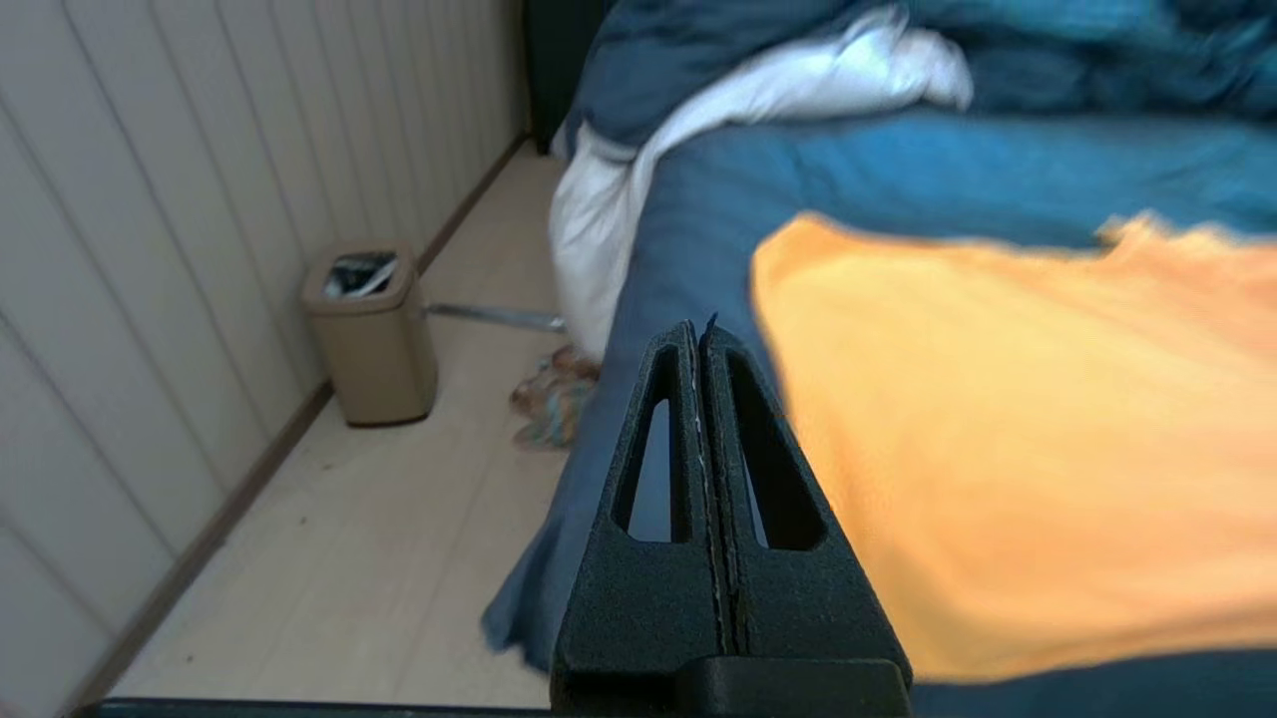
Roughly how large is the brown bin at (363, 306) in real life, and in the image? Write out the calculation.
Real size ≈ 32.0 cm
Edge pixels: (350, 243), (388, 423)
Size in the image = √((388 − 350)² + (423 − 243)²) = 184 px
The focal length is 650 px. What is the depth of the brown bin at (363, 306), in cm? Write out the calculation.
Distance = focal length × real size ÷ size in the image = 650 × 32.0 ÷ 184 = 113.0 cm
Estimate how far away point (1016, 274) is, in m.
0.59
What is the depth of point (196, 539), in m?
0.93
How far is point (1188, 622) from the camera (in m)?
0.36
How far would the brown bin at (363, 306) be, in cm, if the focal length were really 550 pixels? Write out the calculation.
Distance = focal length × real size ÷ size in the image = 550 × 32.0 ÷ 184 = 95.7 cm
